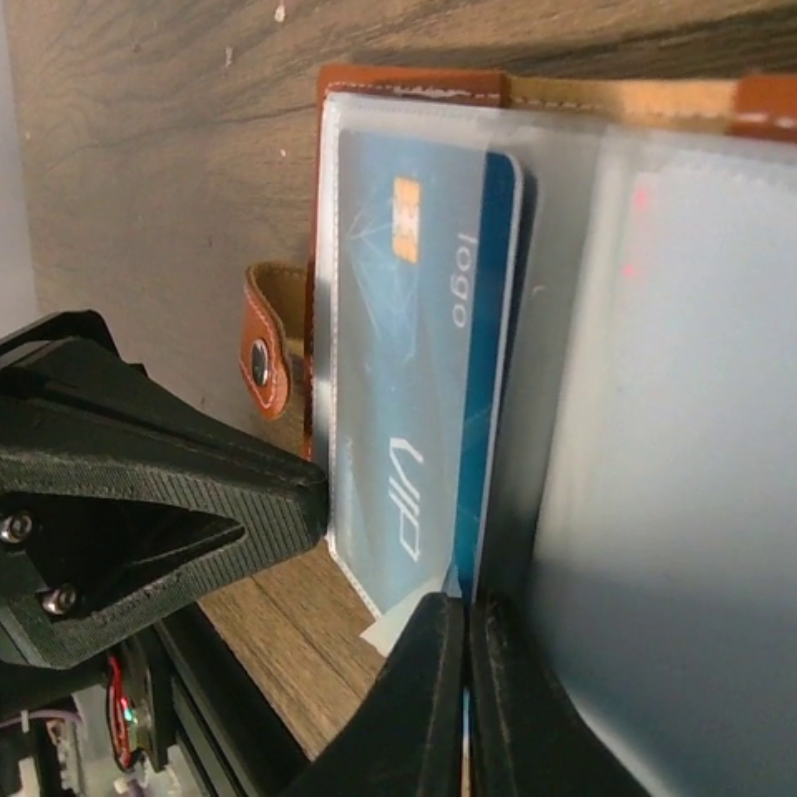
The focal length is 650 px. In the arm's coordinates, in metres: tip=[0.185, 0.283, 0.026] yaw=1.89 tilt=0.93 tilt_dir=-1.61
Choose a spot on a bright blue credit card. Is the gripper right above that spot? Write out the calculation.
Bright blue credit card: pixel (429, 211)
Spot straight below the gripper: (467, 632)
Offset right in the picture ≈ -0.007 m
Offset up in the picture ≈ 0.060 m
Picture right, in the arm's axes = (cos(yaw), sin(yaw)) = (cos(1.89), sin(1.89)) = (-0.314, 0.949)
Picture up, in the arm's axes = (-sin(yaw), cos(yaw)) = (-0.949, -0.314)
Move = offset right × picture right + offset up × picture up = -0.007 × (-0.314, 0.949) + 0.060 × (-0.949, -0.314) = (-0.055, -0.025) m
New position = tip + move = (0.185, 0.283) + (-0.055, -0.025) = (0.130, 0.258) m
Distance to move = √((-0.055)² + (-0.025)²) = 0.060 m
Lined up (within 0.02 m)? 0.060 ≥ 0.02, so no
